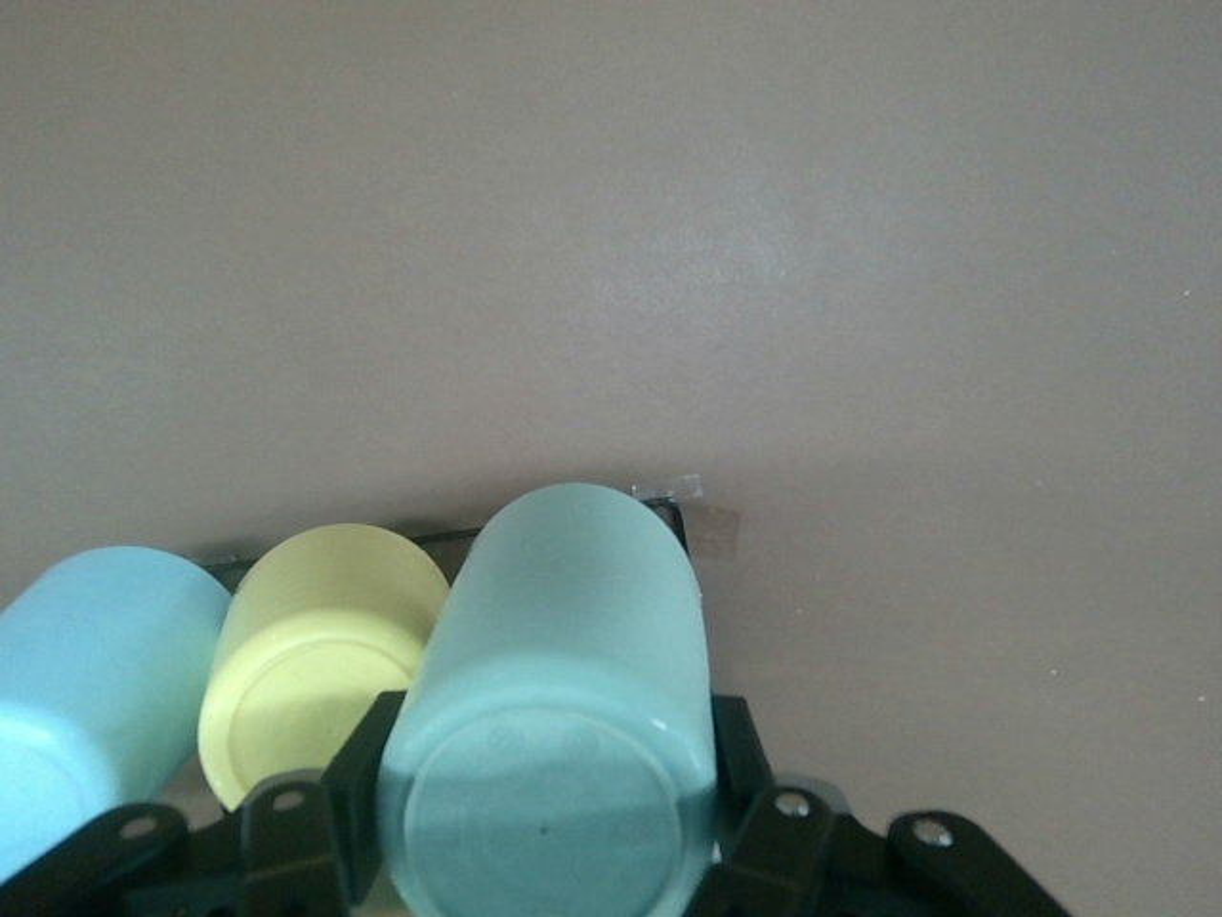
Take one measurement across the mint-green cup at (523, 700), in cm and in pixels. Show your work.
Actual size ≈ 5.5 cm
Edges: (405, 700), (711, 700)
Size in pixels = 711 − 405 = 306 px
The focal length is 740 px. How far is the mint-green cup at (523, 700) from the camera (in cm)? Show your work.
Depth = focal length × actual size / size in pixels = 740 × 5.5 / 306 = 13.3 cm
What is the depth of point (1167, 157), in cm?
31.0
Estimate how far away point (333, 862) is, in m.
0.10
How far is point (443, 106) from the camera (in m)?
0.31
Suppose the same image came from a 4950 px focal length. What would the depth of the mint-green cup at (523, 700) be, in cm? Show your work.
Depth = focal length × actual size / size in pixels = 4950 × 5.5 / 306 = 89.0 cm
